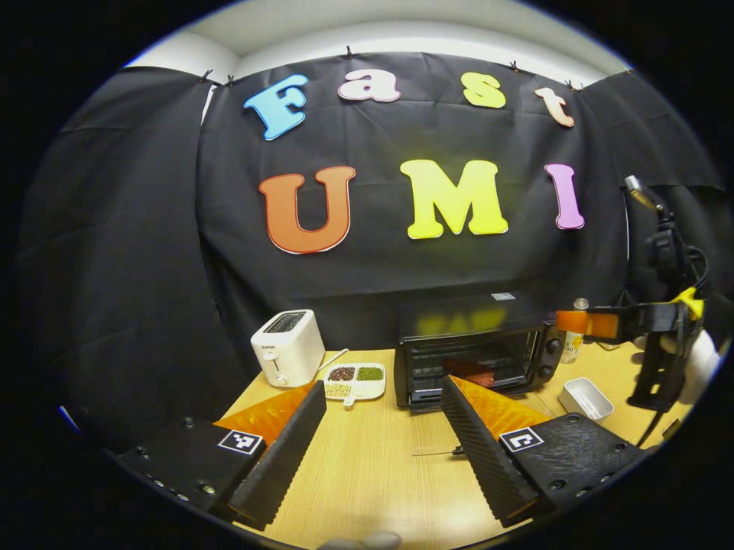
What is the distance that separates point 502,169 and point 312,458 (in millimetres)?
996

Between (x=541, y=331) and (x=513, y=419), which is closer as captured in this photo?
(x=513, y=419)

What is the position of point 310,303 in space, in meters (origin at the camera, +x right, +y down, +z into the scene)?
(-0.176, 0.099, 0.730)

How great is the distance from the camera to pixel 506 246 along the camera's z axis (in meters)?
0.678

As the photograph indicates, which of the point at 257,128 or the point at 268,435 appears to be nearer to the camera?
the point at 268,435

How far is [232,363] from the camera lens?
723mm

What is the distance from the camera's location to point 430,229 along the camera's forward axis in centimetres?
69.6

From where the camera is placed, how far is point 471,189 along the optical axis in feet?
2.207

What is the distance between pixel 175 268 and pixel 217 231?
19.5 centimetres

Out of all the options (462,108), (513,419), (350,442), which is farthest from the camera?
(462,108)

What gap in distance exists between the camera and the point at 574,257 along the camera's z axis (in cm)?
64.9

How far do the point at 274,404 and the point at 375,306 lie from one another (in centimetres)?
62.1

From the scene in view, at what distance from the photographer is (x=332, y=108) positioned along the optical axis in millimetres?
649

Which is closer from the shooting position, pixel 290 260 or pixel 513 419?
pixel 513 419

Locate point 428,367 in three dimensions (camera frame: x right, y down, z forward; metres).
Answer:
(0.132, 0.228, 0.485)

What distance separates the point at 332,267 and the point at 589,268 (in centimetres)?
94.7

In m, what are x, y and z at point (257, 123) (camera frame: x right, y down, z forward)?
(-0.401, -0.608, 0.639)

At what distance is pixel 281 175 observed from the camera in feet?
2.232

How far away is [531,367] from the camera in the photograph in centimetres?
35.7

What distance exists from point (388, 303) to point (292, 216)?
0.417m

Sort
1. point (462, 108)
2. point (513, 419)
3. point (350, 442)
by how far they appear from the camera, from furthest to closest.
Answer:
1. point (462, 108)
2. point (350, 442)
3. point (513, 419)

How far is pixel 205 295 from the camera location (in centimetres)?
65.2

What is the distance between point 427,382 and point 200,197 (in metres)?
0.868
